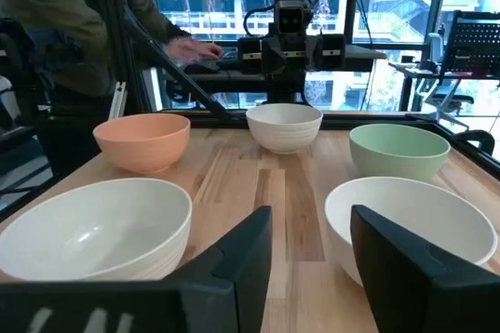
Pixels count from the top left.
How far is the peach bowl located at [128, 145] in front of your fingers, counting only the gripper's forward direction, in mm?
Something like 335 millimeters.
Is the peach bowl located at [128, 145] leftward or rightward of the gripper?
The answer is left.
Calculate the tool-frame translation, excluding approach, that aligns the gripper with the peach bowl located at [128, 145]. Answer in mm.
It's 246 millimeters to the left and 74 millimeters down.
